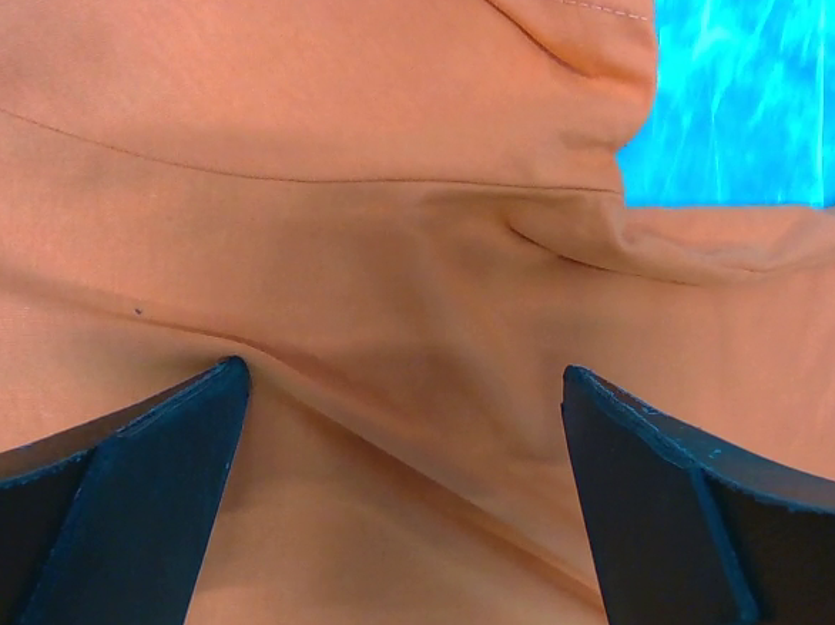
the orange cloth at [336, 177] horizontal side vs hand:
Left
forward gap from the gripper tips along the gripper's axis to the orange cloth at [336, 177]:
1.6 in
